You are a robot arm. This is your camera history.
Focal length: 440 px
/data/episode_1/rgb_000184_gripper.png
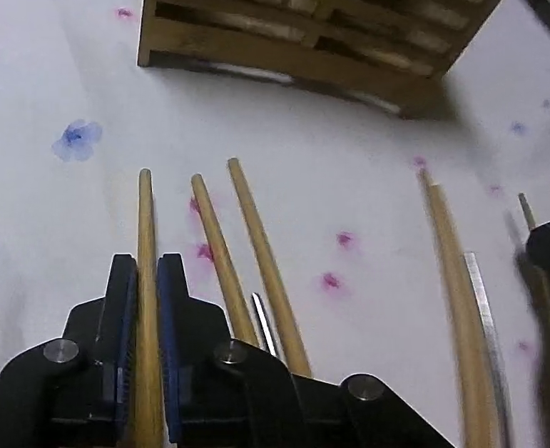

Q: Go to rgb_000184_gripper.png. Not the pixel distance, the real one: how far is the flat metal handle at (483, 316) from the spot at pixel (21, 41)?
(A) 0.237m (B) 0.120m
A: A
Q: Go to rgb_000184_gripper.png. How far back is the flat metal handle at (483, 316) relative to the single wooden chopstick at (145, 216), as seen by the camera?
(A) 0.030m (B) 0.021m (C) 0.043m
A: C
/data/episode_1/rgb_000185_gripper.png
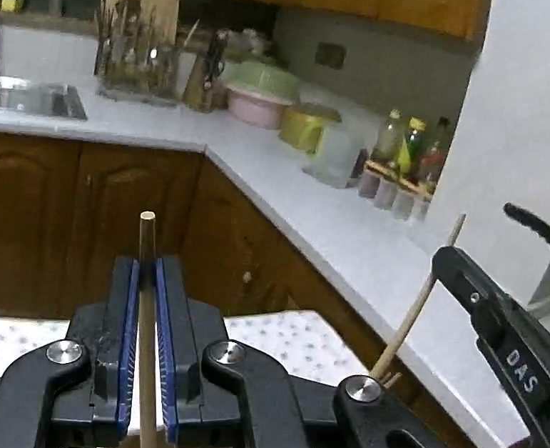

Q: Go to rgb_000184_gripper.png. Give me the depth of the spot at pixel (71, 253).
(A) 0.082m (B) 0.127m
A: B
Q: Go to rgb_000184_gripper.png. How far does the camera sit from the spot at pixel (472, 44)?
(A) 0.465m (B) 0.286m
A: B
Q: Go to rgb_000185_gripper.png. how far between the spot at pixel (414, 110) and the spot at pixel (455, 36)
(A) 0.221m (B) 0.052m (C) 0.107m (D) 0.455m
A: D
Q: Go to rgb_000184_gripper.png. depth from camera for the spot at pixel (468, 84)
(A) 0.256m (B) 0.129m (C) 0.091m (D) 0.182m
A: A
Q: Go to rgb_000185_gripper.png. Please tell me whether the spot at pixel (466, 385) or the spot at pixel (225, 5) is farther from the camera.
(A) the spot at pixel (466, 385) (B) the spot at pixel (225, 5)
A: B
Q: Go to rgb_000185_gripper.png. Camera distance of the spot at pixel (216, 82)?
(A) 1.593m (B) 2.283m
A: A
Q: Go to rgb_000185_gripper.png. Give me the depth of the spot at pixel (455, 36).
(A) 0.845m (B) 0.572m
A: A
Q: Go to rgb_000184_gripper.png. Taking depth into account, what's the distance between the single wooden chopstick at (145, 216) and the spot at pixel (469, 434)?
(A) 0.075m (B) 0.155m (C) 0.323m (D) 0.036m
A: B
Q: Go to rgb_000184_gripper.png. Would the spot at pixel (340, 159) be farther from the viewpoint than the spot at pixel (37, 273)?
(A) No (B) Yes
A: B
